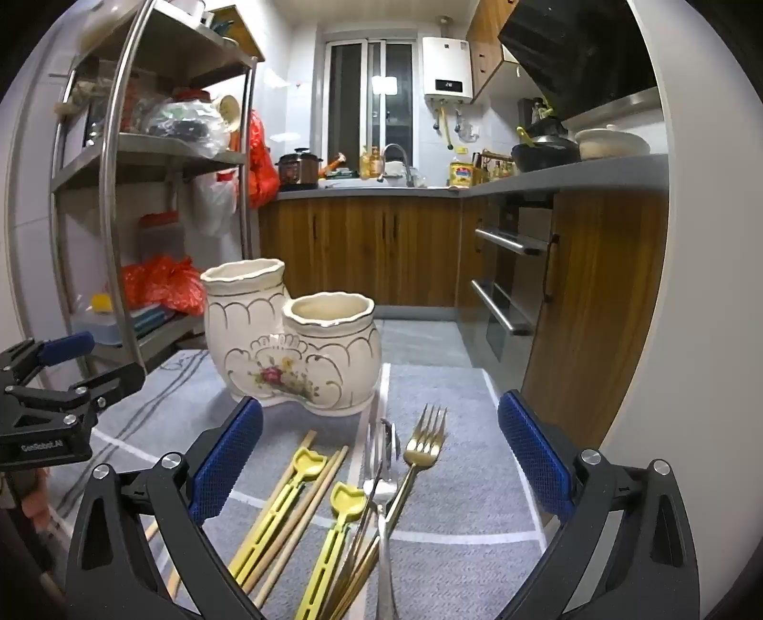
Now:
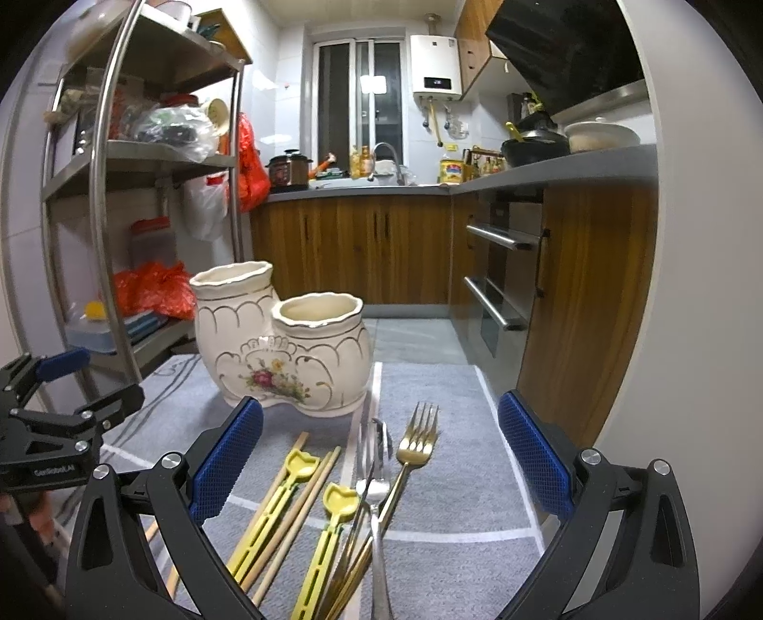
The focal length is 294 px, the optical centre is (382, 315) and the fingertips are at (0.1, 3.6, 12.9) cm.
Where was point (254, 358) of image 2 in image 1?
[264, 355]
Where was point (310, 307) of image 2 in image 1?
[322, 306]
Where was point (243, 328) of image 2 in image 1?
[254, 325]
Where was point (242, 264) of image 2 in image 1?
[253, 261]
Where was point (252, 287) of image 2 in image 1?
[265, 285]
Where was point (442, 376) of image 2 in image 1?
[450, 378]
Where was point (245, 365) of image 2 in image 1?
[255, 362]
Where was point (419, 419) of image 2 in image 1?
[426, 420]
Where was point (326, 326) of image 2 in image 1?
[338, 326]
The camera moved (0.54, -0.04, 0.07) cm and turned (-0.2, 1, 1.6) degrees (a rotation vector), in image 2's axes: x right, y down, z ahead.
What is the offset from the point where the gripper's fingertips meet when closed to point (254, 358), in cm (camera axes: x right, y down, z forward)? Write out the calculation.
Same point in image 1: (264, 355)
Lens distortion: small
Corrected for the turn = (264, 355) rotated by (0.2, -1, -1.6) degrees = (259, 358)
Parallax in x = 259 − 254 = 5 px, too small to triangulate
Depth ≈ 23.5 cm
Right of the camera ≈ -11.0 cm
Down from the camera ≈ 3.7 cm
Offset = (right, down, depth) − fingertips = (-11.0, 3.7, 23.5) − (0.1, 3.6, 12.9) = (-11.1, 0.1, 10.6) cm
Between the fingers? no
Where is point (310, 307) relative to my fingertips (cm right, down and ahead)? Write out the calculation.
Same point in image 1: (322, 306)
Lens distortion: small
Corrected for the turn = (322, 306) rotated by (0.2, -1, -1.6) degrees = (316, 307)
Parallax in x = 316 − 310 = 6 px, too small to triangulate
Depth ≈ 28.1 cm
Right of the camera = (x − centre x) × depth ÷ focal length = (310 − 382) × 28.1 ÷ 294 = -6.9 cm
Down from the camera = (y − centre y) × depth ÷ focal length = (307 − 315) × 28.1 ÷ 294 = -0.8 cm
Offset = (right, down, depth) − fingertips = (-6.9, -0.8, 28.1) − (0.1, 3.6, 12.9) = (-7.0, -4.4, 15.2) cm
Between the fingers? no
